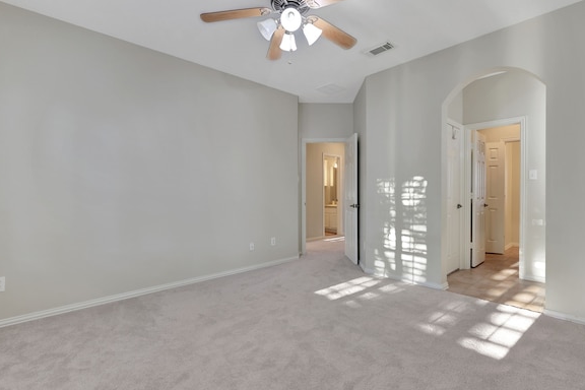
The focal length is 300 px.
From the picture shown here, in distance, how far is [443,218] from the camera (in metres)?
3.42

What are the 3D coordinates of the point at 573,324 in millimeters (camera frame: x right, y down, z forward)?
(2360, 1090, 2438)

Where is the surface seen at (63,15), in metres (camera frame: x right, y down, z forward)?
(-2.09, -1.63, 2.79)

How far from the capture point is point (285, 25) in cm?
222

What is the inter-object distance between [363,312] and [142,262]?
7.97ft

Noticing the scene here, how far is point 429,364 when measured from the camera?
1.90m

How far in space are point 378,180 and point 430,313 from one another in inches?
72.8

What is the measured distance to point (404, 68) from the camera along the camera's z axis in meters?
3.70

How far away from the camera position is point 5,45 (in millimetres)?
2620

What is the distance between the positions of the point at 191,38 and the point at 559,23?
341cm

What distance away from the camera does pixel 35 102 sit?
8.96 feet

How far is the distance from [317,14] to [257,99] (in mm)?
1899

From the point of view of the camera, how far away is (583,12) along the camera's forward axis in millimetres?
2445

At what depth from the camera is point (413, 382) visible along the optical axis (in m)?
1.72

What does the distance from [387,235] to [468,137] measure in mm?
1966

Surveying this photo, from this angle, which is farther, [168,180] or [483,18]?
[168,180]

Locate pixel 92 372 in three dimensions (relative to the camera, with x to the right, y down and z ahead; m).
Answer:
(-1.25, 1.12, 1.87)

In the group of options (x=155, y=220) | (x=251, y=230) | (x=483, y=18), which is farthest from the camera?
(x=251, y=230)

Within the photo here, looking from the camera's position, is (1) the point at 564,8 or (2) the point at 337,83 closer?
(1) the point at 564,8

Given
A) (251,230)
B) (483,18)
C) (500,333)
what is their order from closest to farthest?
(500,333), (483,18), (251,230)

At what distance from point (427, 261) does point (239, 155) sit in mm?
2806

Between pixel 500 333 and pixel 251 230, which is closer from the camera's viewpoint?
pixel 500 333

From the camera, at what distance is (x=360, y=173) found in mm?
4587
